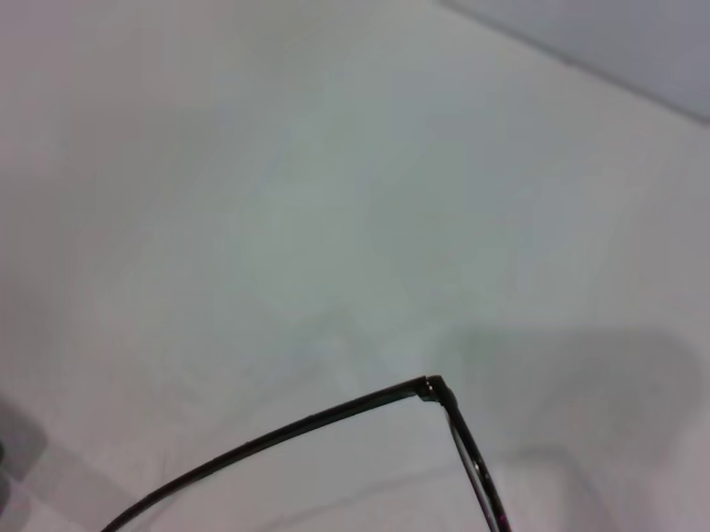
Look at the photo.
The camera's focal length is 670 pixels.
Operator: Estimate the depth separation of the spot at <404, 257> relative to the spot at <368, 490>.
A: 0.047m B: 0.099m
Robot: A
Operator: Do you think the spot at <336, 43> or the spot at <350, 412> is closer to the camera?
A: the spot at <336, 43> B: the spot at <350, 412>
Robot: B
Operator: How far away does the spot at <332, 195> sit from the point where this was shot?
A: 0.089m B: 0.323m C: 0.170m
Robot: B
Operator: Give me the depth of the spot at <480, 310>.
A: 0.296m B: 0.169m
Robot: A
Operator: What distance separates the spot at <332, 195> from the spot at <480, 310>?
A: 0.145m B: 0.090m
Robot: B
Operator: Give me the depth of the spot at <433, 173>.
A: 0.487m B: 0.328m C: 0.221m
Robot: B
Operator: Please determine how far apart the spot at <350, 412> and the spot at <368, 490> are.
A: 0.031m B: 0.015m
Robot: A
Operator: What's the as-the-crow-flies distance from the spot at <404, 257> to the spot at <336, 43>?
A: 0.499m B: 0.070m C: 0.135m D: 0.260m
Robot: C
